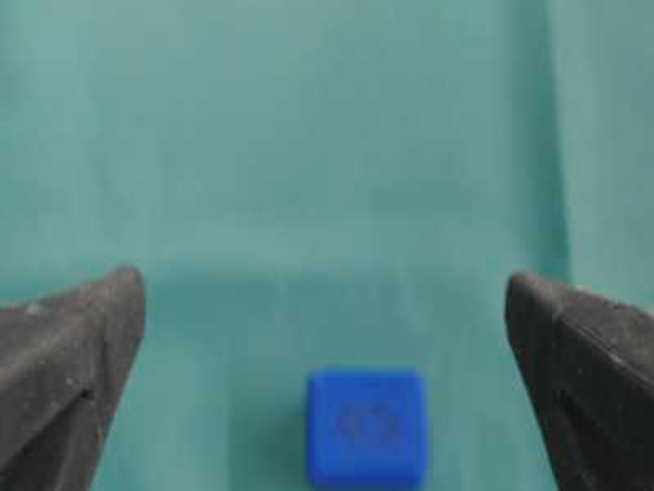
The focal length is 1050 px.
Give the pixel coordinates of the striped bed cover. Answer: I can't answer that: there isn't a striped bed cover in the photo.
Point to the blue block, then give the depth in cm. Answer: (368,430), 33.6 cm
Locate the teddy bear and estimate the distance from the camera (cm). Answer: I don't see any teddy bear in this image.
